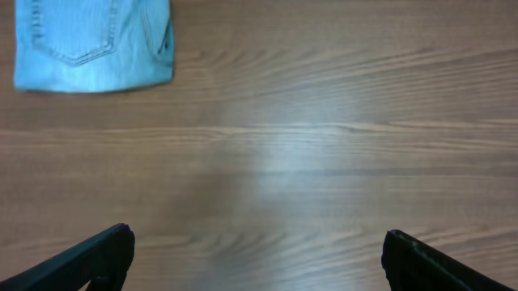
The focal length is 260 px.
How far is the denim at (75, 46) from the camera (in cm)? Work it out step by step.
True span ≈ 21.6 cm
Edges: (17, 46), (173, 46)
Span in the image = 173 − 17 = 156 px
Distance = focal length × true span ÷ span in the image = 260 × 21.6 ÷ 156 = 36.0 cm
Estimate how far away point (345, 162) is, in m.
0.399
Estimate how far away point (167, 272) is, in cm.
37.7
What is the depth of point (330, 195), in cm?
39.3
